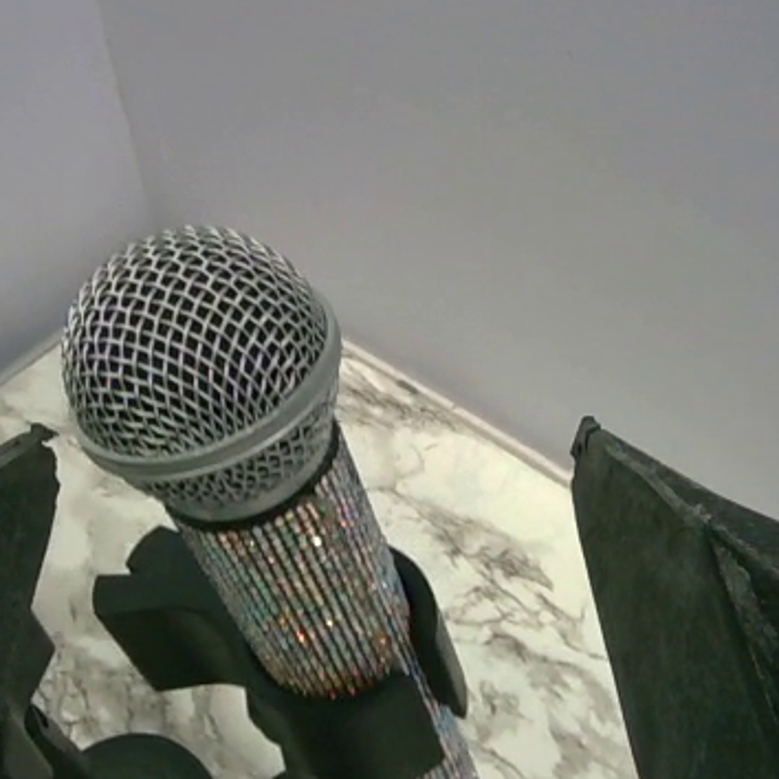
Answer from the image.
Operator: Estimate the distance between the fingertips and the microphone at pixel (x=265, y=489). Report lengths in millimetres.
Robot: 12 mm
